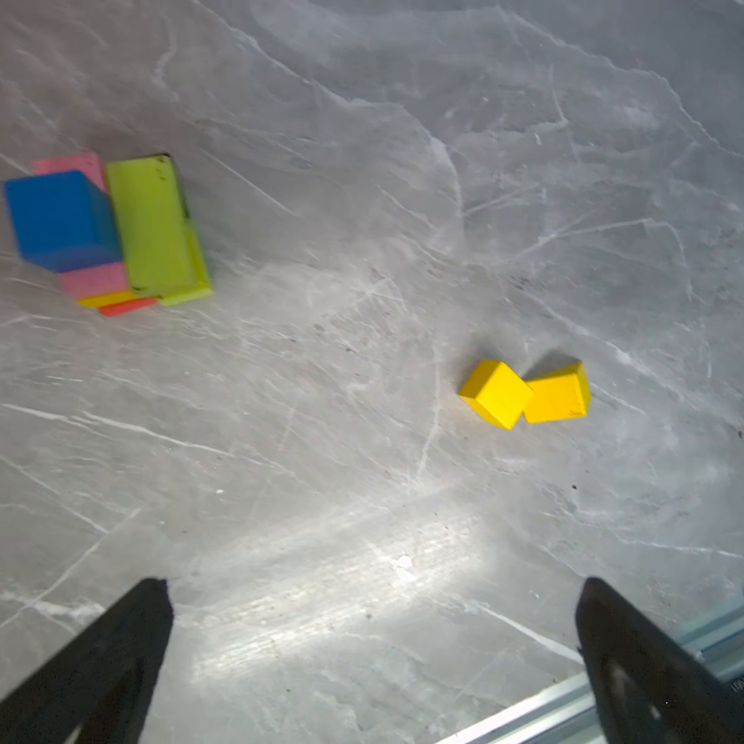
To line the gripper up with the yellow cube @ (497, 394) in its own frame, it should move 3.2 in right and 1.8 in down.
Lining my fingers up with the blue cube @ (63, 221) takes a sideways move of 4.9 in left.
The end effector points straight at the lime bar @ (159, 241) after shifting 4.1 in left and 1.8 in up.
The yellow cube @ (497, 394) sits 7.5 in from the gripper's fingertips.
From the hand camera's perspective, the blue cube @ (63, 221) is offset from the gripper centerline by 2.4 in up.
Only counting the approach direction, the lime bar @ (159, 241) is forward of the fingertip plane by 5.9 in.
